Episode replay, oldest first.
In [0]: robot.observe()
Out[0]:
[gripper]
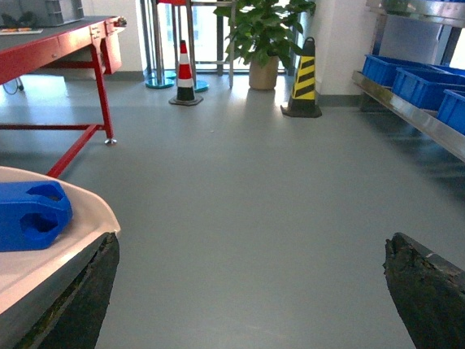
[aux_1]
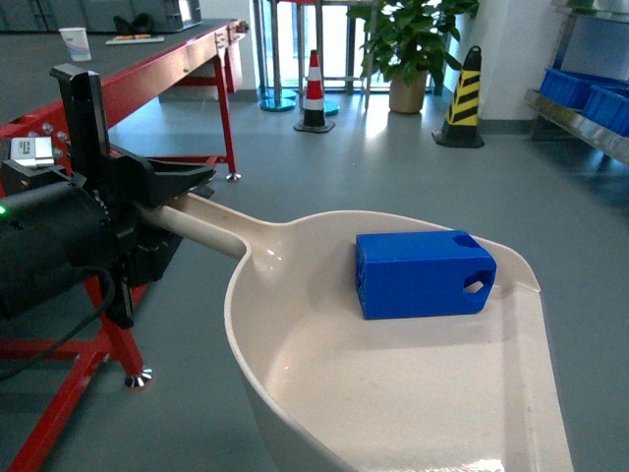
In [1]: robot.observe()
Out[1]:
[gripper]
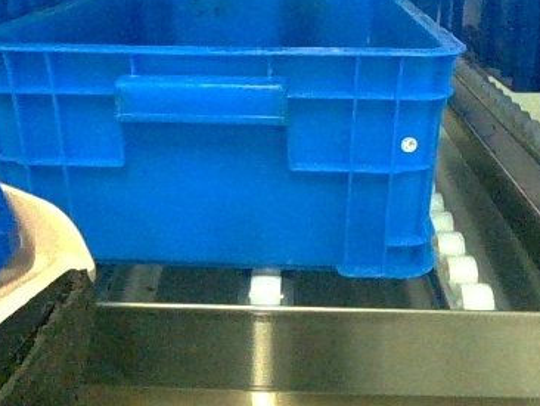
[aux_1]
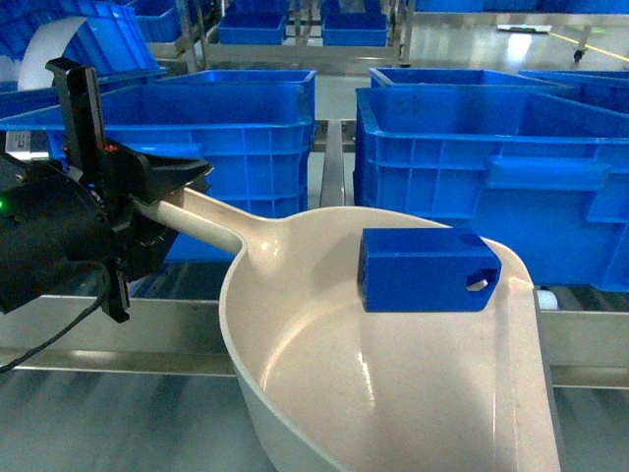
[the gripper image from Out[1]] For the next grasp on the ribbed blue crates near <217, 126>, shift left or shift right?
left
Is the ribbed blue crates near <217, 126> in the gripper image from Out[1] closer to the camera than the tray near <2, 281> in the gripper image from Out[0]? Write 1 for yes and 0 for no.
0
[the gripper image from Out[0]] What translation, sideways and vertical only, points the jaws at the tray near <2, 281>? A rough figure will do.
left: 7 in, down: 5 in
